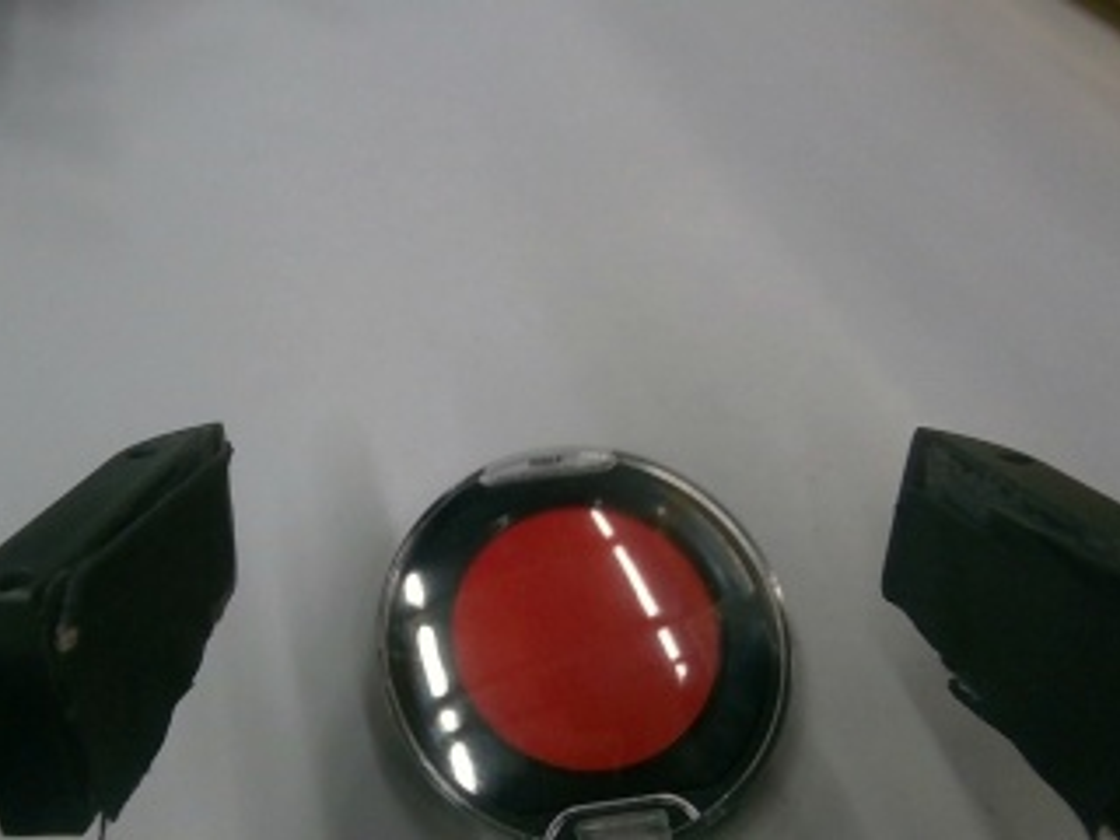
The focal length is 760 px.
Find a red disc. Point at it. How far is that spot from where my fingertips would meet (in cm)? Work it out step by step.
Where the fingertips would meet: pixel (542, 463), depth ≈ 11.2 cm
Red disc: pixel (589, 617), depth ≈ 11.5 cm
Ahead = object depth - fingertip depth = 11.5 - 11.2 = 0.3 cm
Right of the fingertips ≈ 0.7 cm
Down from the fingertips ≈ 2.4 cm
Distance = √(ahead² + right² + down²) = √(0.3² + 0.7² + 2.4²) = 2.5 cm
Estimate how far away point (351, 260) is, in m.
0.172
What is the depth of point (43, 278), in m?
0.174
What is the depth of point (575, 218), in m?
0.176
